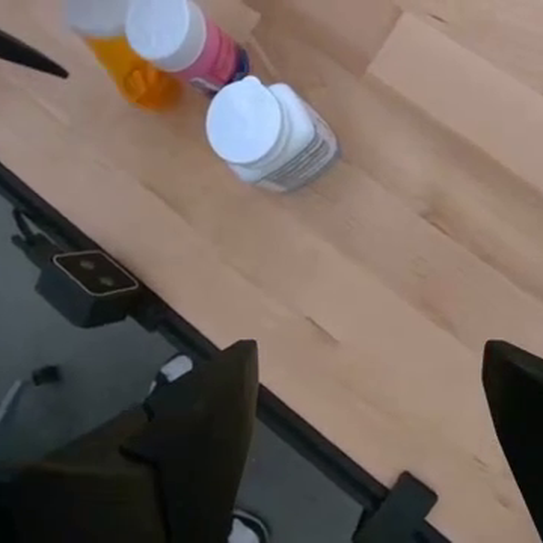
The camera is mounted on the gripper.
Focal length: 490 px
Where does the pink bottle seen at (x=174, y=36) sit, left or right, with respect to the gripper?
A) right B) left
B
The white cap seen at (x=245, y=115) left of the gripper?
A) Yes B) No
A
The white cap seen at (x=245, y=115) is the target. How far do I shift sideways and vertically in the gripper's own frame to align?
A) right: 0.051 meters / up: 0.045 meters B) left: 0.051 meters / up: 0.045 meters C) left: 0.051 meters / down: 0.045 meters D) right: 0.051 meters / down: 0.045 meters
B
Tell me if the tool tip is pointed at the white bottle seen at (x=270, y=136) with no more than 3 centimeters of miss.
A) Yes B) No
B
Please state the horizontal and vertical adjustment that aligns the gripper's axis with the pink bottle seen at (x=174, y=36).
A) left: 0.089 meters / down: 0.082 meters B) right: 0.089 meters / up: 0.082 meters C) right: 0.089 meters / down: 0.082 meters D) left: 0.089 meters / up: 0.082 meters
D
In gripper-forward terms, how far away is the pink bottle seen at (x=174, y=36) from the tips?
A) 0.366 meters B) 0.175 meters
B
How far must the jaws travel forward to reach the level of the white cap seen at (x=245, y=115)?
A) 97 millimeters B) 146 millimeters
B
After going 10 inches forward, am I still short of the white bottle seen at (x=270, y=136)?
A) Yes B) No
B
